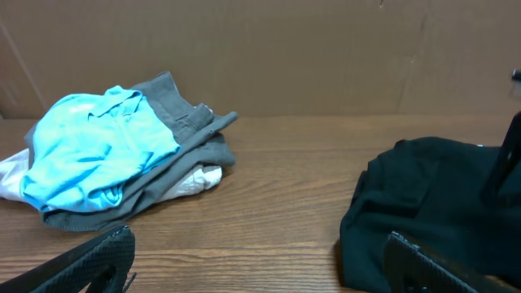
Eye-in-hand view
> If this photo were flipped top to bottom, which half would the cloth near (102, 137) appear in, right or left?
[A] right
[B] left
[B]
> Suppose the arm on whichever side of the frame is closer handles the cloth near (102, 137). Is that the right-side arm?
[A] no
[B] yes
[A]
